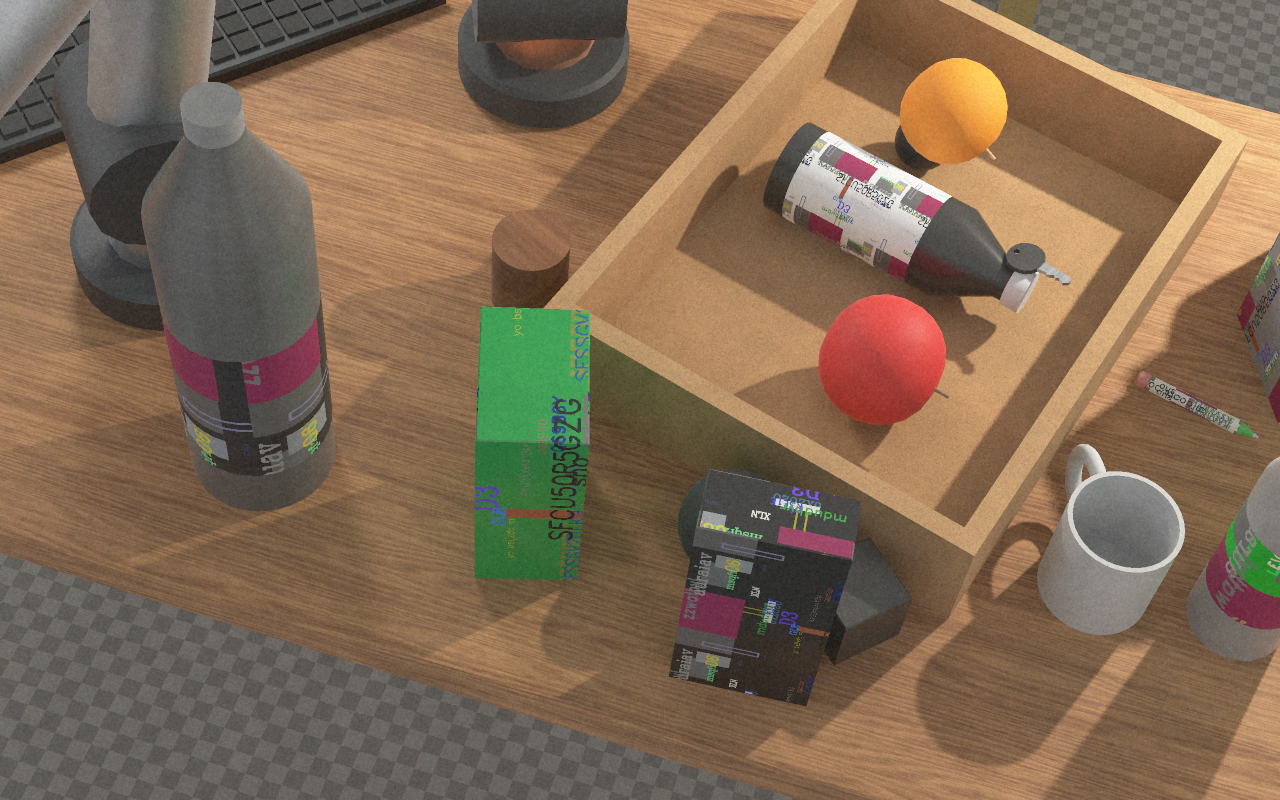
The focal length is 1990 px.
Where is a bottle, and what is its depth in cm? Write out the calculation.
Pixel: (241, 307)
Opposite edges: (161, 311), (318, 280)
Apparent span = √((318 − 161)² + (311 − 280)²) = 160 px
Actual span ≈ 8.5 cm
Depth = focal length × actual span ÷ apparent span = 1990 × 8.5 ÷ 160 = 105.7 cm
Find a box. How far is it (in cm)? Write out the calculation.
Pixel: (531, 442)
Opposite edges: (475, 442), (588, 445)
Apparent span = √((588 − 475)² + (445 − 442)²) = 113 px
Actual span ≈ 6.1 cm
Depth = focal length × actual span ÷ apparent span = 1990 × 6.1 ÷ 113 = 107.4 cm
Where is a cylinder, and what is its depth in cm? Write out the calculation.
Pixel: (528, 259)
Opposite edges: (492, 258), (568, 260)
Apparent span = √((568 − 492)² + (260 − 258)²) = 76 px
Actual span ≈ 4.8 cm
Depth = focal length × actual span ÷ apparent span = 1990 × 4.8 ÷ 76 = 125.7 cm
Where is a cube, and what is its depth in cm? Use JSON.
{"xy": [867, 605], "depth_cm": 114.9}
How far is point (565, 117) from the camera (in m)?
1.392
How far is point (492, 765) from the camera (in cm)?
212.7
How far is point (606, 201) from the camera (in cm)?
136.9
